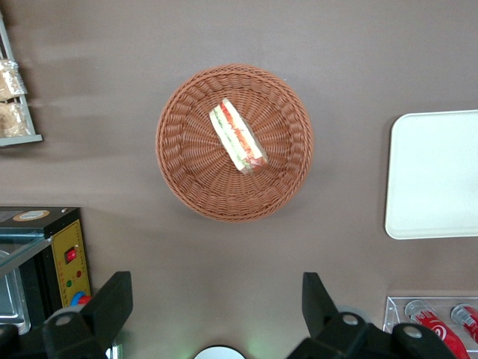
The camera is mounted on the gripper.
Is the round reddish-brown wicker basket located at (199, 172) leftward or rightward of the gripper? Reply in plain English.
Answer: Aligning the TCP with the round reddish-brown wicker basket requires a shift to the left.
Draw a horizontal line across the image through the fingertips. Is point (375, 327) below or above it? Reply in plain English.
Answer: Point (375, 327) appears below the fingertips in the image.
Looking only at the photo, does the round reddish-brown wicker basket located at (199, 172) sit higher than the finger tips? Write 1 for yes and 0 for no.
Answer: 1.
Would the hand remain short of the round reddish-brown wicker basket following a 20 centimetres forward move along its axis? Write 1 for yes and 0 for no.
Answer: 1
